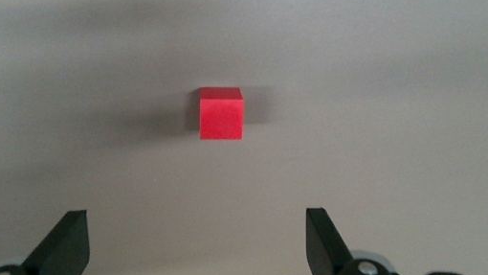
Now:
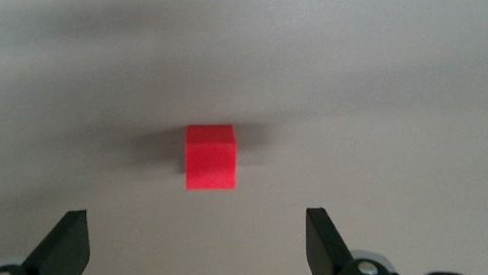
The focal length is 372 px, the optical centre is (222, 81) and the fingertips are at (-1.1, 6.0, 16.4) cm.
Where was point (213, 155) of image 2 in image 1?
[223, 112]
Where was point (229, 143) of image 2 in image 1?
[237, 101]
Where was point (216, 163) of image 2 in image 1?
[225, 119]
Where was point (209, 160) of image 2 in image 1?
[219, 115]
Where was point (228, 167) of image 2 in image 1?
[236, 122]
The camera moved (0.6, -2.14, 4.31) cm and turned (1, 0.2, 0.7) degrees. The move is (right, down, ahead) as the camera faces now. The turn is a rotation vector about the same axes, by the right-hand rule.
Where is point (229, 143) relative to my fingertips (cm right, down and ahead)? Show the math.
Match in image 1: (237, 101)
Lens distortion: small
Without the rotation = (237, 101) rotated by (-1, -0.2, -0.7) degrees = (236, 107)
Parallax in y = 107 - 143 = -36 px
Pixels from centre = 107 - 81 = 26 px
Depth = (focal length × move down - pixels from centre × move ahead) / parallax = (372 × (-2.14) - 26 × 4.31) / (-36) = (-796.08 - 112.06) / (-36) = -908.14 / (-36) = 25.2 cm
Right of the camera = (x - centre x) × depth / focal length = (229 - 222) × 25.2 / 372 = 0.5 cm
Down from the camera = (y - centre y) × depth / focal length = (143 - 81) × 25.2 / 372 = 4.2 cm
Offset = (right, down, depth) - fingertips = (0.5, 4.2, 25.2) - (-1.1, 6.0, 16.4) = (1.6, -1.8, 8.8) cm
Between the fingers? no
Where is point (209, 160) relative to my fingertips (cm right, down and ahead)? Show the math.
Match in image 1: (219, 115)
Lens distortion: small
Without the rotation = (219, 115) rotated by (-1, -0.2, -0.7) degrees = (218, 122)
Parallax in y = 122 - 160 = -38 px
Pixels from centre = 122 - 81 = 41 px
Depth = (focal length × move down - pixels from centre × move ahead) / parallax = (372 × (-2.14) - 41 × 4.31) / (-38) = (-796.08 - 176.71) / (-38) = -972.79 / (-38) = 25.6 cm
Right of the camera = (x - centre x) × depth / focal length = (209 - 222) × 25.6 / 372 = -0.9 cm
Down from the camera = (y - centre y) × depth / focal length = (160 - 81) × 25.6 / 372 = 5.4 cm
Offset = (right, down, depth) - fingertips = (-0.9, 5.4, 25.6) - (-1.1, 6.0, 16.4) = (0.2, -0.6, 9.2) cm
Between the fingers? no
